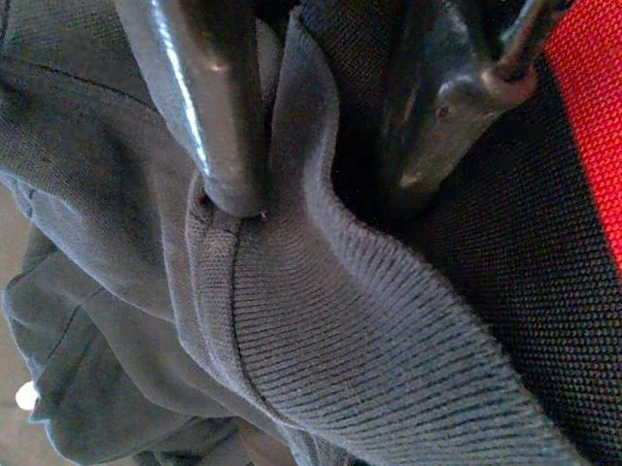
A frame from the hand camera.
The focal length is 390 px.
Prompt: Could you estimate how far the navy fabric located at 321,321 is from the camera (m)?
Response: That's 0.077 meters.

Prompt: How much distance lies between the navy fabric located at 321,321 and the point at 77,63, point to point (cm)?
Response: They're about 9.4 centimeters apart.

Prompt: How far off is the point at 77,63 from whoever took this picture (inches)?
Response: Depth: 4.0 inches.

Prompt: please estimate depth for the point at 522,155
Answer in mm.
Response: Around 73 millimeters.

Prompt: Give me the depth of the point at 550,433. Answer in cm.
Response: 5.9 centimeters from the camera.

